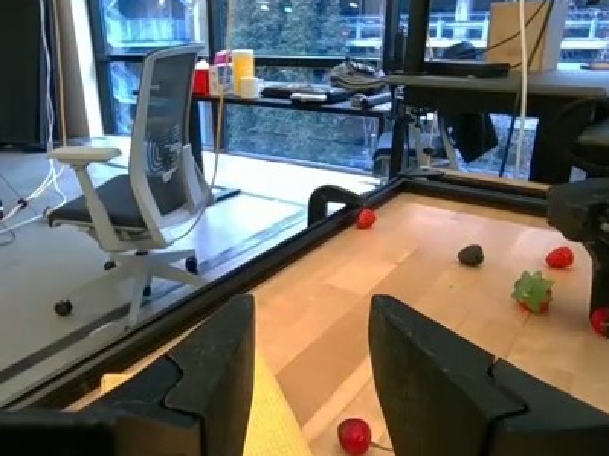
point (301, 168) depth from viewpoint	408cm.
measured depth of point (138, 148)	164cm.
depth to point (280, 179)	387cm.
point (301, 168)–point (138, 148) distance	251cm.
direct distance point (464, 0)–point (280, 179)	179cm.
